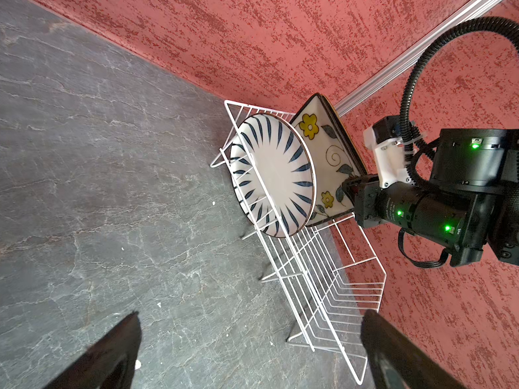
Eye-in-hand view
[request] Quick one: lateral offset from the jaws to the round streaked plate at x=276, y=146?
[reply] The left-right offset of the round streaked plate with respect to the end effector is 4.5cm to the right.
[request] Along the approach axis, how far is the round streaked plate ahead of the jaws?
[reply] Moving straight along its axis, the tool tip reaches the level of the round streaked plate after 29.3cm.
